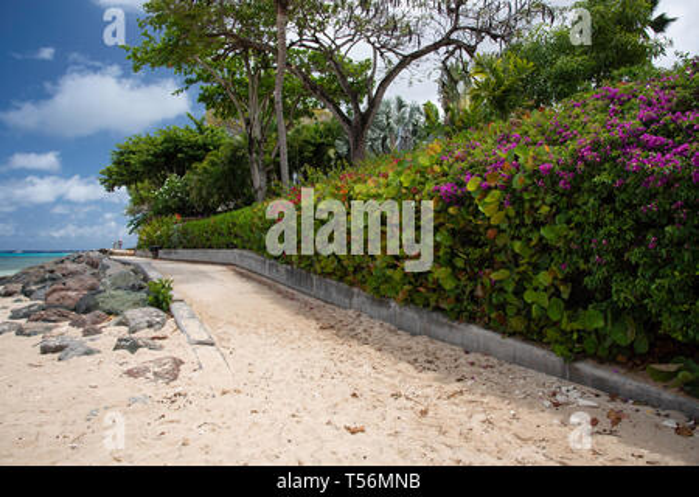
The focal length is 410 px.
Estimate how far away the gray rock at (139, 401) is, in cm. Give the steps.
Edges: (128, 401), (150, 399)
True span: about 17.5 cm
Span in the image = sqrt((150 - 128)^2 + (401 - 399)^2) = 22 px
Distance = focal length * true span / span in the image = 410 * 17.5 / 22 = 326.1 cm
